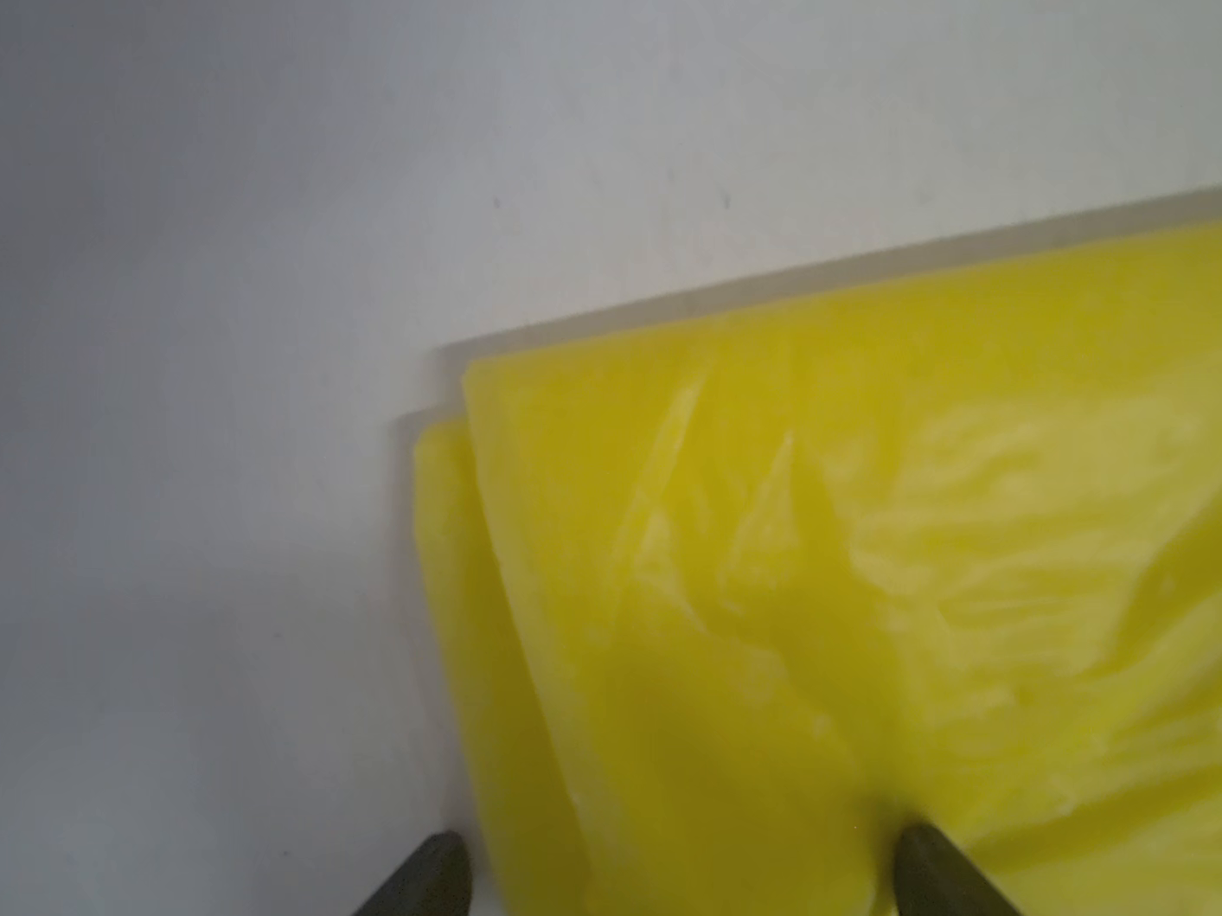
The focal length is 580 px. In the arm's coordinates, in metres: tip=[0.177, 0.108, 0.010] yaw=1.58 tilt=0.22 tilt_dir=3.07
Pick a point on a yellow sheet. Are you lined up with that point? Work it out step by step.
Yellow sheet: pixel (942, 586)
Spot straight below the gripper: (630, 805)
Offset right in the picture ≈ 0.043 m
Offset up in the picture ≈ 0.041 m
Picture right, in the arm's axes = (cos(yaw), sin(yaw)) = (cos(1.58), sin(1.58)) = (-0.009, 1.000)
Picture up, in the arm's axes = (-sin(yaw), cos(yaw)) = (-1.000, -0.009)
Move = offset right × picture right + offset up × picture up = 0.043 × (-0.009, 1.000) + 0.041 × (-1.000, -0.009) = (-0.041, 0.043) m
Goal = tip + move = (0.177, 0.108) + (-0.041, 0.043) = (0.136, 0.151) m
Length of the move = √((-0.041)² + 0.043²) = 0.059 m
Lined up (within 0.02 m)? 0.059 ≥ 0.02, so no
